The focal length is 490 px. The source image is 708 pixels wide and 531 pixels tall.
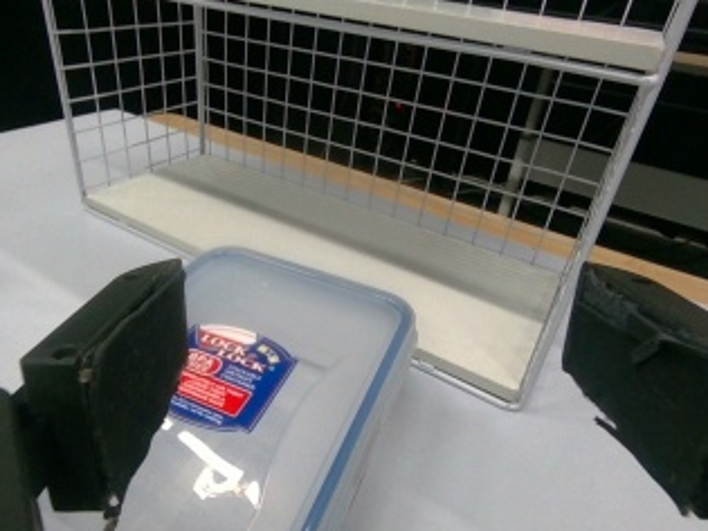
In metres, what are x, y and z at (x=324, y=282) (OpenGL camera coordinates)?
(-0.016, -0.009, -0.263)

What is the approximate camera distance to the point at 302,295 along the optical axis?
25.0 cm

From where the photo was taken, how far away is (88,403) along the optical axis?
58 millimetres

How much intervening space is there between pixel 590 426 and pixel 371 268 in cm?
17.9

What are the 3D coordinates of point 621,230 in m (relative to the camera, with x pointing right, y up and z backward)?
(1.046, 0.137, -1.969)

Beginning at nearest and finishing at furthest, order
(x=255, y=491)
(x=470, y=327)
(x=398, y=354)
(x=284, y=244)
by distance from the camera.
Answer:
(x=255, y=491)
(x=398, y=354)
(x=470, y=327)
(x=284, y=244)

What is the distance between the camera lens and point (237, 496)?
0.523ft

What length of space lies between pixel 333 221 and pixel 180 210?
13.6 cm

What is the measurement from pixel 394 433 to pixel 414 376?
0.05 metres

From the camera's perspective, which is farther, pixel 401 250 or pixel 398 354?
pixel 401 250

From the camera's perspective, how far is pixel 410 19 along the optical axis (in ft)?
0.83

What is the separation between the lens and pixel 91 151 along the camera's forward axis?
1.802 ft

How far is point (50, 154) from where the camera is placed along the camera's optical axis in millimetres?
531

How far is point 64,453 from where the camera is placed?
60 millimetres

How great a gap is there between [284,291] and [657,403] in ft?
0.64

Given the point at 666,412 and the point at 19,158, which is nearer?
the point at 666,412

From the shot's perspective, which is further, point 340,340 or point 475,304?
point 475,304

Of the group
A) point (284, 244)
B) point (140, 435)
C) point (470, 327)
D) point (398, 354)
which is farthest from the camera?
point (284, 244)

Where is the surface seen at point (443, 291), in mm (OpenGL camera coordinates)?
(66, -19, -369)

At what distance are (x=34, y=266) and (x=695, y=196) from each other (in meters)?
2.04

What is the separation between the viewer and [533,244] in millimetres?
487

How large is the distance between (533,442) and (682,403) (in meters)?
0.23

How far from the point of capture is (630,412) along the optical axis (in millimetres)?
81
